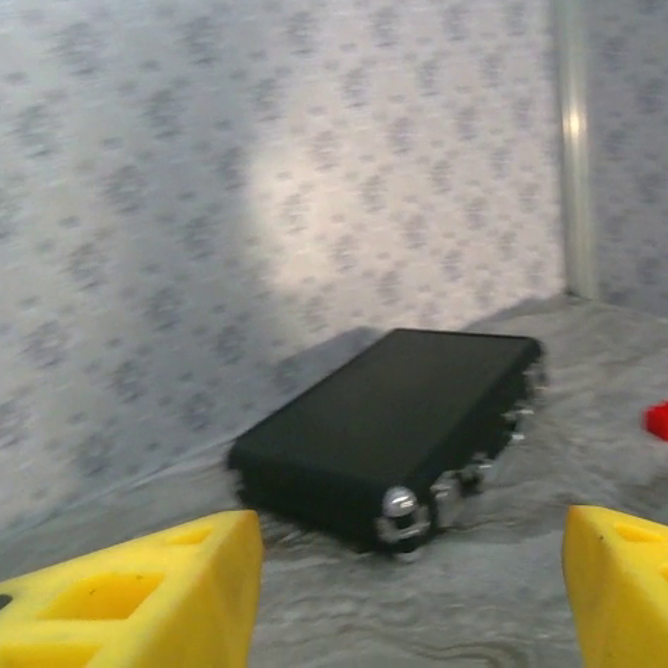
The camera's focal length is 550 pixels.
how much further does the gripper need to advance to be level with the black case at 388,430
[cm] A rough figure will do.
32 centimeters
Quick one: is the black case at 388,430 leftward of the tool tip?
yes
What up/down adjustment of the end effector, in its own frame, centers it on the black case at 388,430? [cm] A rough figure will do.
down: 21 centimeters
